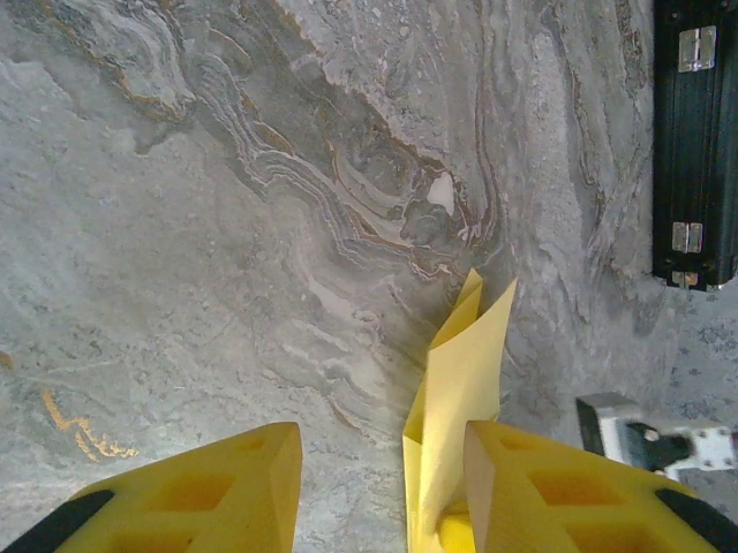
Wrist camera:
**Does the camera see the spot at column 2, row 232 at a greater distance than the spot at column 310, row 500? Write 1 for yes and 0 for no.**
0

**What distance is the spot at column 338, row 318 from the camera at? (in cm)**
18 cm from the camera.

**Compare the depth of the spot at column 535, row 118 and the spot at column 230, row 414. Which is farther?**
I think the spot at column 535, row 118.

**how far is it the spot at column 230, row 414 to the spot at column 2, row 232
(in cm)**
9 cm

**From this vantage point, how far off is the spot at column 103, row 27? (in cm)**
The spot at column 103, row 27 sits about 11 cm away.

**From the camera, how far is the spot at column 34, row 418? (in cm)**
12 cm or so.

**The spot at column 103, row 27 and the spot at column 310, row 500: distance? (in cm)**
About 18 cm apart.

